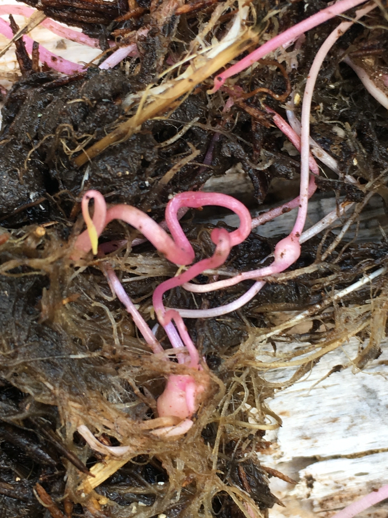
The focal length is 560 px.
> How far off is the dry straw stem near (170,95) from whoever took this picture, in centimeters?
12.8 cm
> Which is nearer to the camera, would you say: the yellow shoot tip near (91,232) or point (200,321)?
the yellow shoot tip near (91,232)
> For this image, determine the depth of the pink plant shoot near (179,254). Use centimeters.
13.1 cm
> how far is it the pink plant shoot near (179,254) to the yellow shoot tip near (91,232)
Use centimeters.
2.1 cm
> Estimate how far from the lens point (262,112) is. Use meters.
0.140 m
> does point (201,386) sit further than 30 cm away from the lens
no
